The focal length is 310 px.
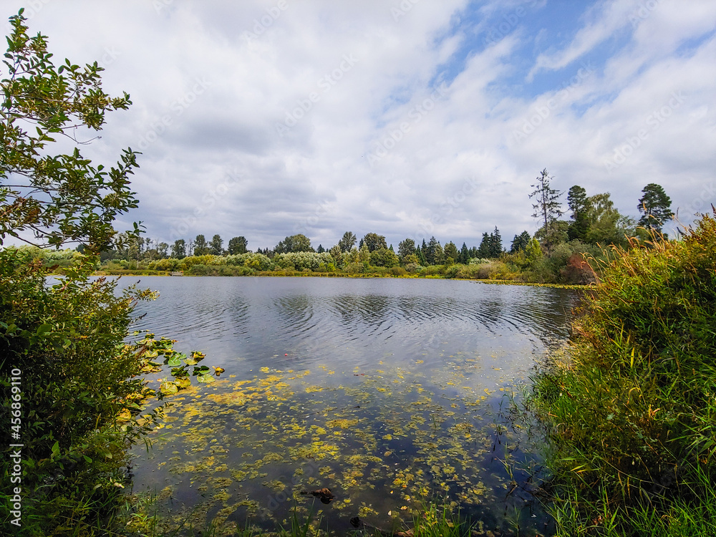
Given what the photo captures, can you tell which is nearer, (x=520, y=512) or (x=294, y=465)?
(x=520, y=512)

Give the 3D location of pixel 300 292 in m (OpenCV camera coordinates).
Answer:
(-7.21, 3.00, 39.31)

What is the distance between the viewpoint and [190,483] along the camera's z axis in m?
5.09

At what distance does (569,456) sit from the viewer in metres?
5.11

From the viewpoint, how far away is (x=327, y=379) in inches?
409

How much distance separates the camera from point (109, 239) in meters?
3.76

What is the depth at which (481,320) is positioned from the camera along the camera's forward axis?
2155 centimetres

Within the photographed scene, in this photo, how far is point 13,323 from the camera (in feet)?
8.63

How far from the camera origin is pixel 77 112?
3.57 metres

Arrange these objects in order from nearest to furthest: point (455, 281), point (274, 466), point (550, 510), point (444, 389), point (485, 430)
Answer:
point (550, 510), point (274, 466), point (485, 430), point (444, 389), point (455, 281)

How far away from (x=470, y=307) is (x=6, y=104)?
94.2 ft

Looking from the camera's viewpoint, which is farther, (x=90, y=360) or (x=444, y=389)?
(x=444, y=389)

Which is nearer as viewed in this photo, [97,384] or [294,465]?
[97,384]

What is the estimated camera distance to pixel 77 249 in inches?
161

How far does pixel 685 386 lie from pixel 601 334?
140 cm

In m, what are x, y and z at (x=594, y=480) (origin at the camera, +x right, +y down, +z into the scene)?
(3.43, 3.07, 4.56)

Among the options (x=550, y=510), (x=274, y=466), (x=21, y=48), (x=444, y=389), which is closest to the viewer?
(x=21, y=48)

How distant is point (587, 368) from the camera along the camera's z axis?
17.7 ft

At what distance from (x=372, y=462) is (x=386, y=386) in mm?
4087

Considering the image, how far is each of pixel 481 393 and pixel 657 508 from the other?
551cm

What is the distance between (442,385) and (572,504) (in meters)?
5.58

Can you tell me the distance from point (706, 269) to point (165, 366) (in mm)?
14224

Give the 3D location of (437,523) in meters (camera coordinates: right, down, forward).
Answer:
(0.96, 3.10, 3.82)
